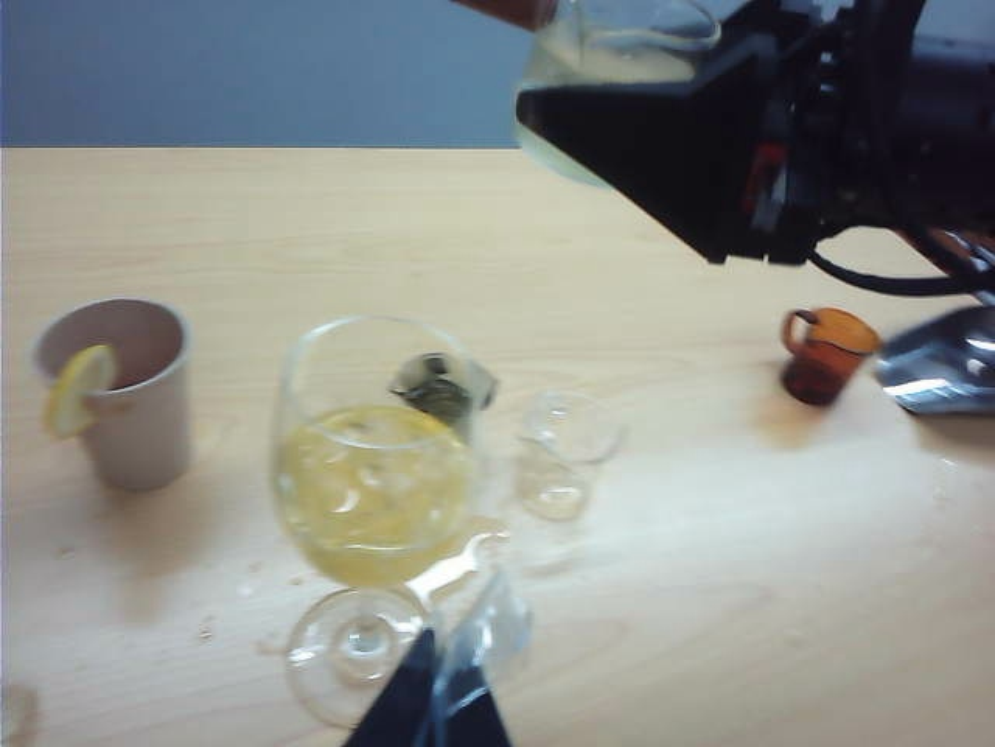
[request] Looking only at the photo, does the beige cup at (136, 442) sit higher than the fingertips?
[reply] yes
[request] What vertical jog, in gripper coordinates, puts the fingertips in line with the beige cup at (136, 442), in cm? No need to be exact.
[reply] 14 down
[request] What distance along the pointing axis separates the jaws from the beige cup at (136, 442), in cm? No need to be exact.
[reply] 25
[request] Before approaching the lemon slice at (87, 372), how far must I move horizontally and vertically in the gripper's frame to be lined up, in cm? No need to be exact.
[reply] 19 left, 8 down
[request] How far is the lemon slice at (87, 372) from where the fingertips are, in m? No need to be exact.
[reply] 0.31
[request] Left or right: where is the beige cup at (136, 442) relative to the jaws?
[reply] left
